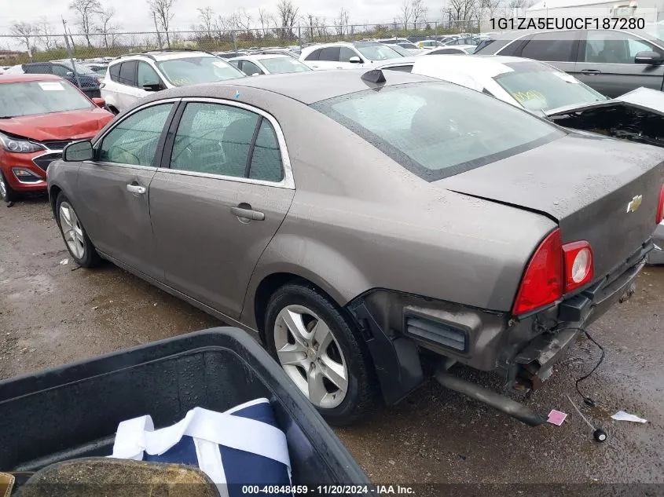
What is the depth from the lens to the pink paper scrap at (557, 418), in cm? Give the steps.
Edges: (548, 414), (564, 420)
True size across the line of sight ≈ 8.6 cm
Size in pixels = √((564 - 548)² + (420 - 414)²) = 17 px
Focal length ≈ 540 px
Depth = focal length · true size / size in pixels = 540 · 8.6 / 17 = 273.2 cm
